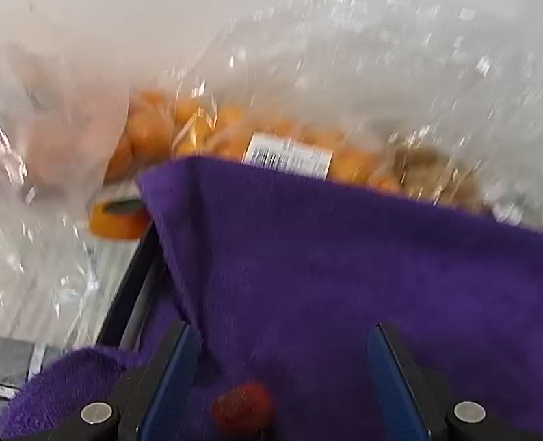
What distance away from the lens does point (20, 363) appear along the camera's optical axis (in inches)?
6.09

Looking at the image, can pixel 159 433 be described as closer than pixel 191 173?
Yes

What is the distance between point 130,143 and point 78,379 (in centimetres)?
19.8

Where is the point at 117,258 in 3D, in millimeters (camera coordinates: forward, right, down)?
(225, -86, 21)

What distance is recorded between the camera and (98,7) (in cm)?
30.7

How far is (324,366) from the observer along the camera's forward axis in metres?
0.187

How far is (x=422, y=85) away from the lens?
317mm

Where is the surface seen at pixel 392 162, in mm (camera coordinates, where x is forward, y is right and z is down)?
(315, 94, -45)

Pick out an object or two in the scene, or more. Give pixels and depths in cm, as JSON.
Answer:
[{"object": "red fruit", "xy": [241, 407], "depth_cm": 14.7}]

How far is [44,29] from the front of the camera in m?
0.312

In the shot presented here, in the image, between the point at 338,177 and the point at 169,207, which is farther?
the point at 338,177

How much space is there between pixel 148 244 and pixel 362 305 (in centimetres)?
11.7

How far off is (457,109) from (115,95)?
0.268 meters

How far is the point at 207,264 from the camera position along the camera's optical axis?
0.725ft

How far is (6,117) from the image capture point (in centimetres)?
20.2

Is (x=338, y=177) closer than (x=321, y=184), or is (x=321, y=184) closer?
(x=321, y=184)

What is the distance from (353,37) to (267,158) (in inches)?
4.27

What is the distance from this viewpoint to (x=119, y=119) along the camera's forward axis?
0.803ft
